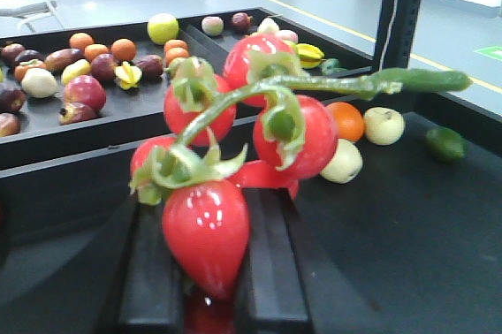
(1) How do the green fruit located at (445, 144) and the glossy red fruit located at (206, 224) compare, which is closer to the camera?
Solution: the glossy red fruit
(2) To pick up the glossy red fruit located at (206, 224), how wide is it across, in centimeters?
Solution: approximately 1.7 cm
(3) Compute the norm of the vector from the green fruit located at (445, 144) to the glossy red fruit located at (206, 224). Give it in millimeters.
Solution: approximately 903 mm
